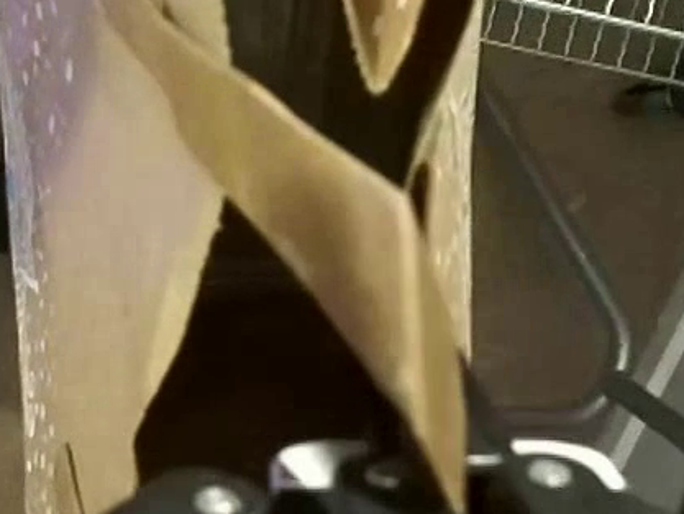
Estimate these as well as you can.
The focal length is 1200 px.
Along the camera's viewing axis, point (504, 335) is 1.65 m out.
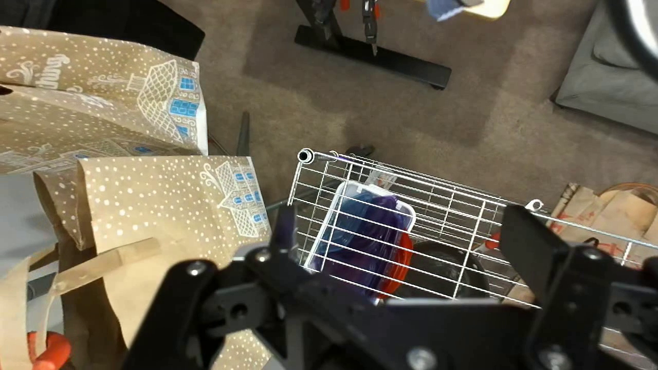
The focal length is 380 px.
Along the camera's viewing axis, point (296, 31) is 1.68 m out.
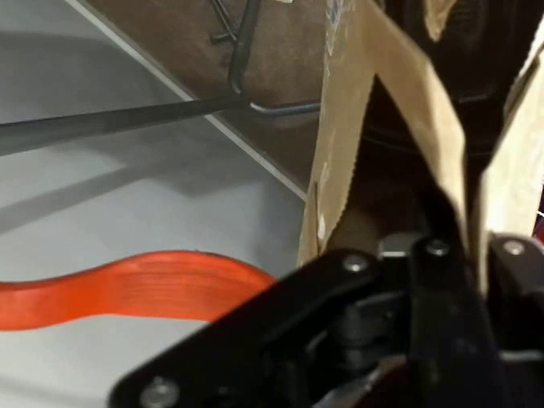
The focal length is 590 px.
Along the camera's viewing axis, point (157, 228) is 0.93 m out.
